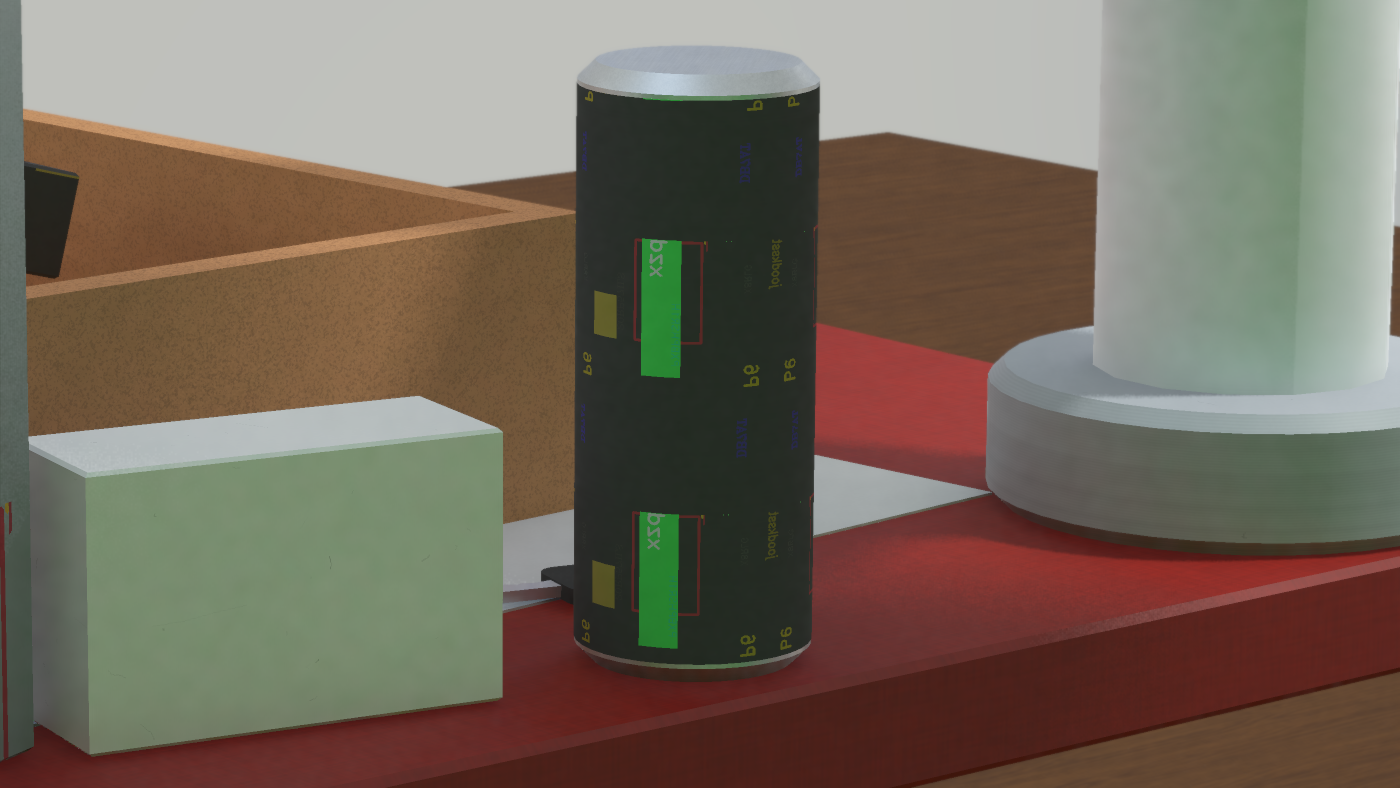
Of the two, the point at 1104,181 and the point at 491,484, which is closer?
the point at 491,484

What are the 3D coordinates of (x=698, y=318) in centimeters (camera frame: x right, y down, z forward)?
(0.0, -1.6, 108.8)

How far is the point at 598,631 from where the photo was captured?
1113 millimetres

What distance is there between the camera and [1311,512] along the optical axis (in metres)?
1.23

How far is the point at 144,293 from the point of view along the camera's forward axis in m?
1.16

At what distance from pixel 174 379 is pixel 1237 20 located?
0.27 metres

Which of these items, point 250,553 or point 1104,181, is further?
point 1104,181

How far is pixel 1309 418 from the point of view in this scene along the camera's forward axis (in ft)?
4.01

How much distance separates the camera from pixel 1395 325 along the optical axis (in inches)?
239.17

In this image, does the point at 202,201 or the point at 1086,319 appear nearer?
the point at 202,201

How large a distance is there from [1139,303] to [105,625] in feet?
1.06

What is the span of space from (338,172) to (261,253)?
0.12 m

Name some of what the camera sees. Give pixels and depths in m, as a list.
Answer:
- block (264, 572): 1.055 m

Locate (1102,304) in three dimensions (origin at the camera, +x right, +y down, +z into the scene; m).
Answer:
(0.101, -0.022, 1.270)

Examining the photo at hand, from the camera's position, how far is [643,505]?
1.10 m

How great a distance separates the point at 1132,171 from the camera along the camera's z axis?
1250mm

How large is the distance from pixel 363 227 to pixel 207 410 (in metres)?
0.13

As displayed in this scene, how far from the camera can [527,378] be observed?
1.25 metres
